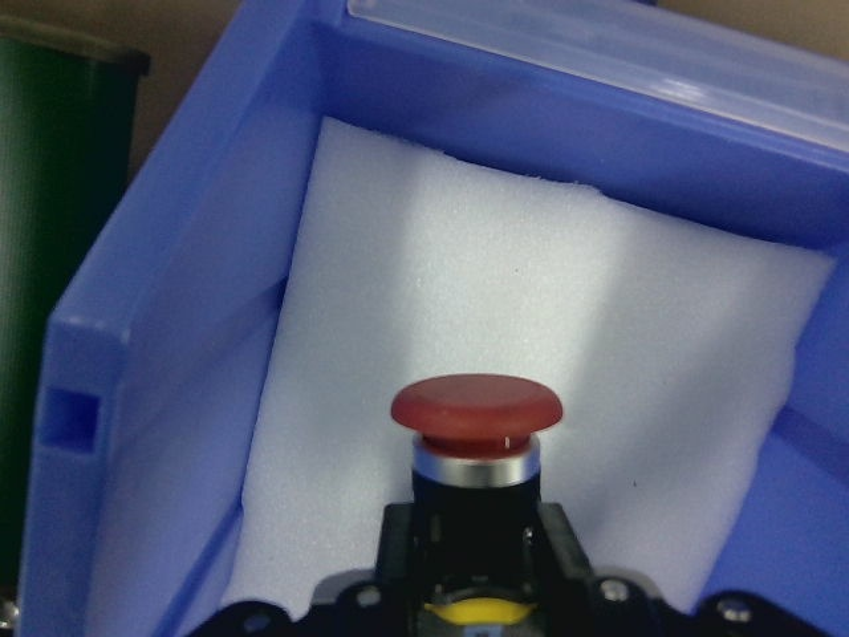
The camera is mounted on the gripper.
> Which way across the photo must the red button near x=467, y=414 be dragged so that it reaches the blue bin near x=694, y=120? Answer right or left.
right
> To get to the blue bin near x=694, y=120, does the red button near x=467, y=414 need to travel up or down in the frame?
up
